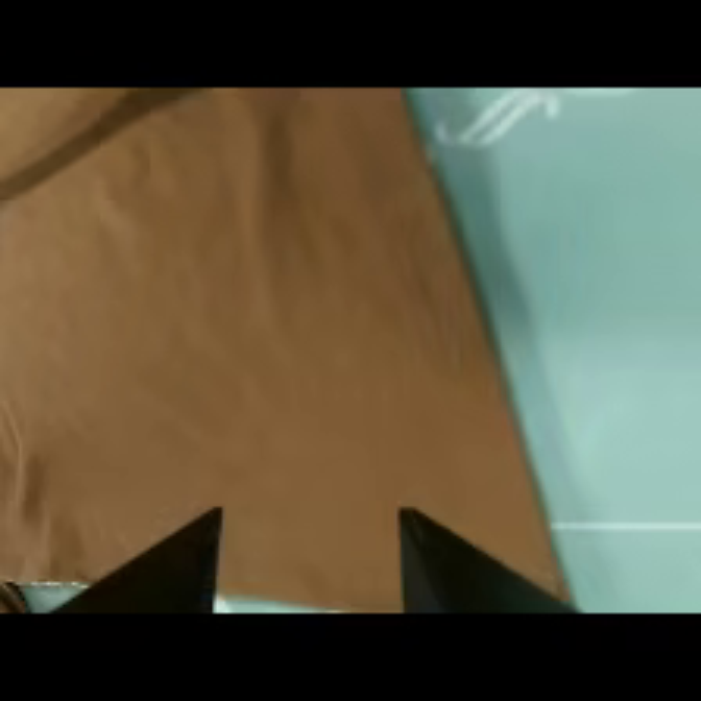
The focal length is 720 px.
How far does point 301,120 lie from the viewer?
215 millimetres

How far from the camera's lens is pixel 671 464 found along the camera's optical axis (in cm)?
18.8

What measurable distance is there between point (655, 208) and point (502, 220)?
0.037m

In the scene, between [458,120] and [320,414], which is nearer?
[458,120]

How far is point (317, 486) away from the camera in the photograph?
10.72 inches

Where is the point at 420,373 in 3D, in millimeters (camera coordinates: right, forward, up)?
(36, 224, 5)

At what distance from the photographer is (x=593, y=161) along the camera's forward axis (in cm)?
17.1

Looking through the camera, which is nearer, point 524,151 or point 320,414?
point 524,151

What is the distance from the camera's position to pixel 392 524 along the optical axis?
256 mm

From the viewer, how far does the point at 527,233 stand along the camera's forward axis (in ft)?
0.616

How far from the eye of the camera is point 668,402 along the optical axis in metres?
0.182

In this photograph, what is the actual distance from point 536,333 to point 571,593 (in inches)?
3.34

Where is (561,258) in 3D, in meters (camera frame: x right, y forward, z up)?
(0.066, 0.185, 0.034)

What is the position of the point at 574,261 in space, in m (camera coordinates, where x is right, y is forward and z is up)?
(0.069, 0.183, 0.033)

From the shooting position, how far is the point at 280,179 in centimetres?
22.8

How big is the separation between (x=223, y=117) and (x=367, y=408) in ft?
0.349

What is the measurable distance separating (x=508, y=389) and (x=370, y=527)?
83 millimetres

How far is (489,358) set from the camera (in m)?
0.208

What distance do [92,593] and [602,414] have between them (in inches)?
5.41

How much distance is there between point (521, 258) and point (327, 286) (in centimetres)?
6.6
